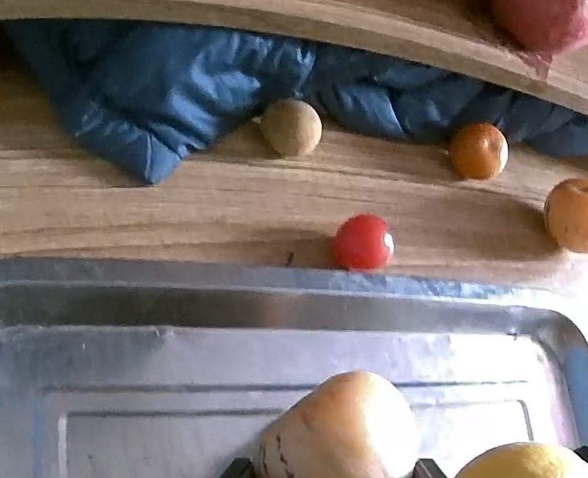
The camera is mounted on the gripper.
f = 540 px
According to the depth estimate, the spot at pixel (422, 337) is 8.7 inches from the camera.
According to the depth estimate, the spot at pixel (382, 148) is 10.7 inches from the camera.
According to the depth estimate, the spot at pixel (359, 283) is 8.2 inches from the camera.
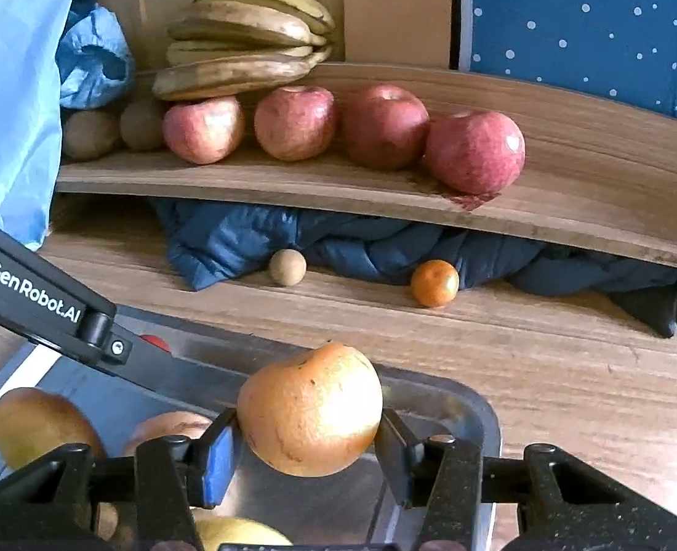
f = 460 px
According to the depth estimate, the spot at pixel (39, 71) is 12.6 inches from the camera.
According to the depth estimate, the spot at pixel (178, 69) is 12.7 inches from the camera.
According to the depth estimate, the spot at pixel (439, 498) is 2.8 inches from the camera.
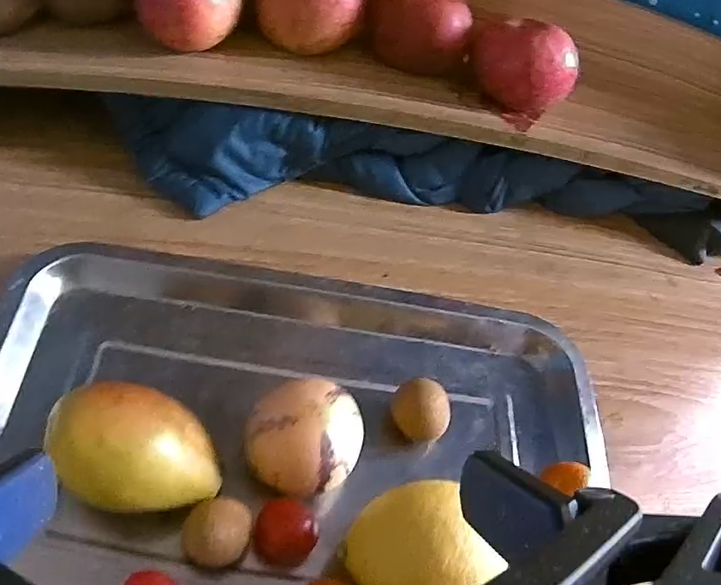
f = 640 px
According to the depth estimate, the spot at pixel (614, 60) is 17.4 inches from the camera.
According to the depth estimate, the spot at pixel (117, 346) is 11.1 inches from the camera.
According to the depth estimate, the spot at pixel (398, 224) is 15.3 inches from the camera.
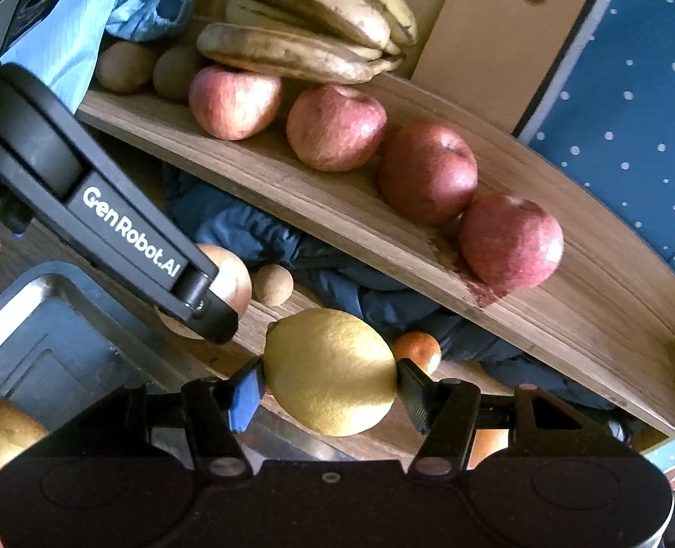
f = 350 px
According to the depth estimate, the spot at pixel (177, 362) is 7.5 inches from the camera.
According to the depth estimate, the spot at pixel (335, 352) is 5.1 inches from the camera.
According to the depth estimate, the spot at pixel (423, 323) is 9.5 inches from the camera.
